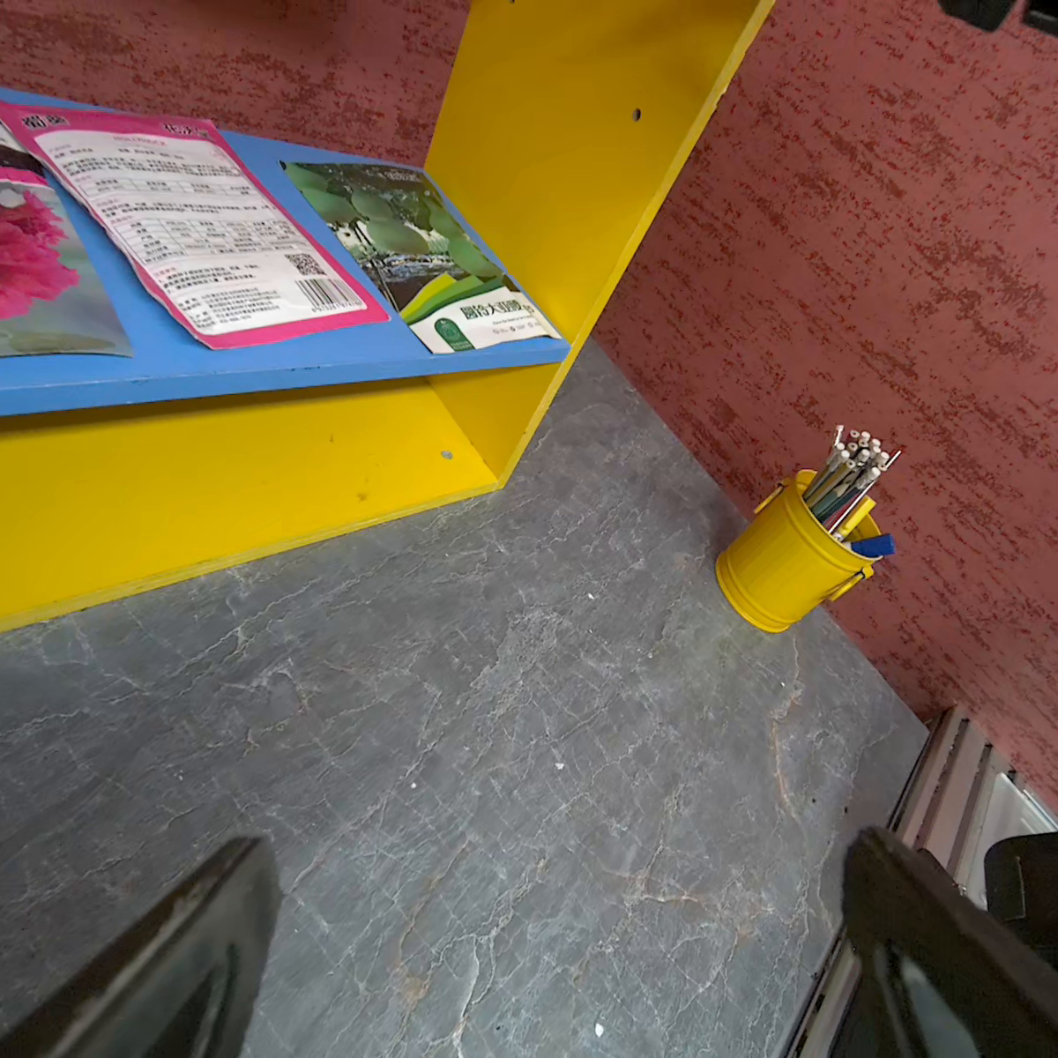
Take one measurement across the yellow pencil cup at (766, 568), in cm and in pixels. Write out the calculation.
Physical size ≈ 11.0 cm
Edge pixels: (726, 596), (825, 529)
Size in the image = sqrt((825 - 726)^2 + (596 - 529)^2) = 120 px
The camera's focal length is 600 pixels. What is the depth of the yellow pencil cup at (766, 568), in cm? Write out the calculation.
Distance from the camera = focal length * physical size / size in the image = 600 * 11.0 / 120 = 55.0 cm
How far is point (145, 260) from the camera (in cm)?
26.9
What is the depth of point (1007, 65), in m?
0.490
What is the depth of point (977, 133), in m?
0.513
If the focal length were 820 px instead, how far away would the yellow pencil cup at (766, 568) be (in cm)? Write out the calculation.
Distance from the camera = focal length * physical size / size in the image = 820 * 11.0 / 120 = 75.2 cm
